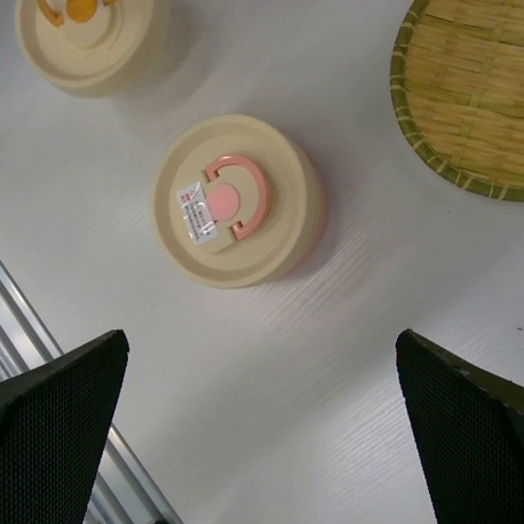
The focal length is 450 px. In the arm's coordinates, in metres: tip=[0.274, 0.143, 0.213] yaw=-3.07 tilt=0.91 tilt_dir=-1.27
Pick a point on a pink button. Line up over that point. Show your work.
Pink button: at (222, 200)
Going straight down, the gripper lands at: (334, 306)
Gap right in the image ~ -0.066 m
Gap up in the image ~ 0.072 m
Image right, in the arm's axes = (cos(yaw), sin(yaw)) = (cos(-3.07), sin(-3.07)) = (-0.997, -0.072)
Image up, in the arm's axes = (-sin(yaw), cos(yaw)) = (0.072, -0.997)
Move = gap right * image right + gap up * image up = -0.066 * (-0.997, -0.072) + 0.072 * (0.072, -0.997) = (0.071, -0.067) m
New position = tip + move = (0.274, 0.143) + (0.071, -0.067) = (0.345, 0.076) m
Distance to move = sqrt(0.071**2 + (-0.067)**2) = 0.098 m
Already lined up (within 0.02 m)? 0.098 >= 0.02, so no
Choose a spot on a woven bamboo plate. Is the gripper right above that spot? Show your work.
Woven bamboo plate: at (515, 90)
Going straight down, the gripper lands at: (334, 306)
Gap right in the image ~ 0.122 m
Gap up in the image ~ 0.149 m
Image right, in the arm's axes = (cos(yaw), sin(yaw)) = (cos(-3.07), sin(-3.07)) = (-0.997, -0.072)
Image up, in the arm's axes = (-sin(yaw), cos(yaw)) = (0.072, -0.997)
Move = gap right * image right + gap up * image up = 0.122 * (-0.997, -0.072) + 0.149 * (0.072, -0.997) = (-0.111, -0.157) m
New position = tip + move = (0.274, 0.143) + (-0.111, -0.157) = (0.163, -0.014) m
Distance to move = sqrt((-0.111)**2 + (-0.157)**2) = 0.192 m
Lined up (within 0.02 m)? 0.192 >= 0.02, so no
